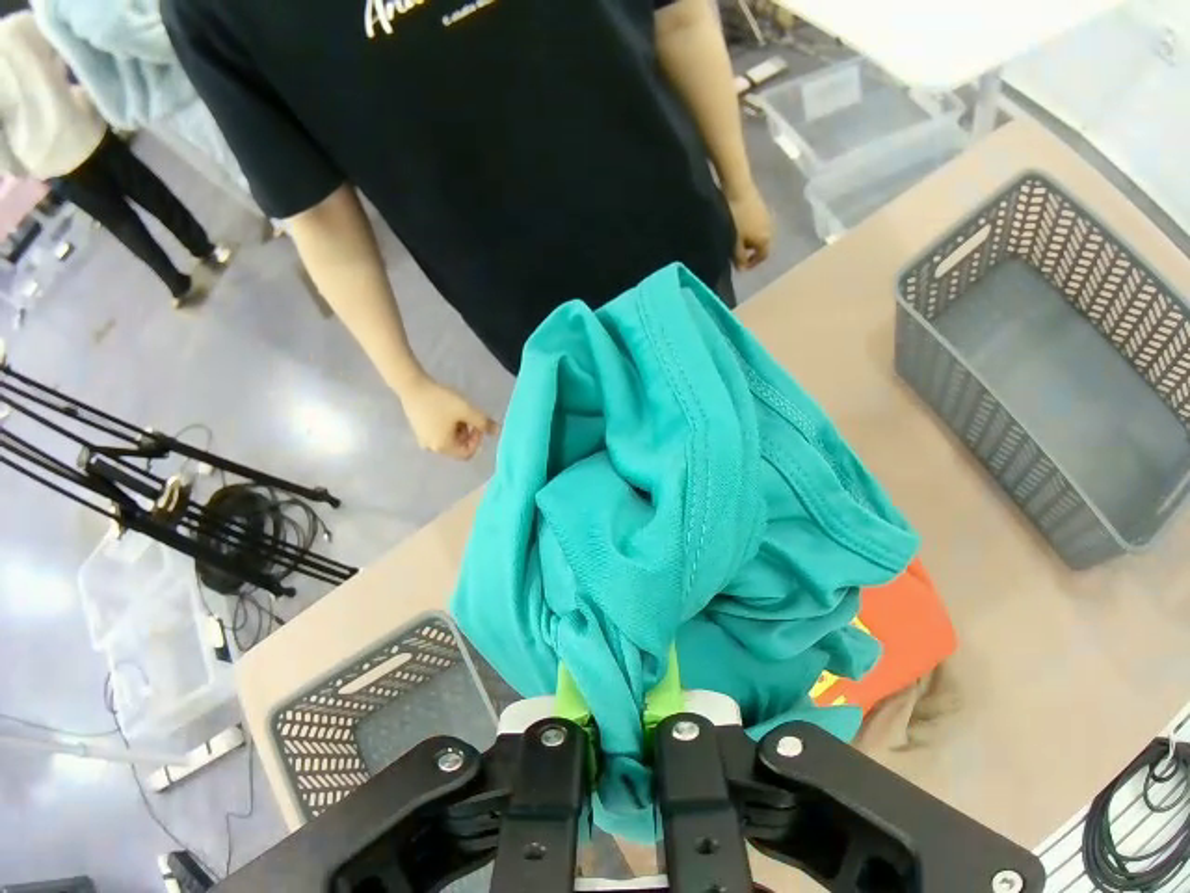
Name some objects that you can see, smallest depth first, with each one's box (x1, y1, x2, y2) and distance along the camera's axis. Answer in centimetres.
1. orange cloth: [811, 560, 958, 714]; 43.5 cm
2. gray plastic basket: [896, 175, 1190, 569]; 55.0 cm
3. gray plastic basket: [271, 612, 519, 819]; 62.3 cm
4. black metal stand: [0, 355, 357, 595]; 104.4 cm
5. light blue cloth: [32, 0, 247, 193]; 110.1 cm
6. clear plastic bin: [805, 121, 967, 242]; 156.7 cm
7. clear plastic bin: [757, 58, 965, 177]; 173.8 cm
8. clear plastic bin: [80, 532, 234, 739]; 181.7 cm

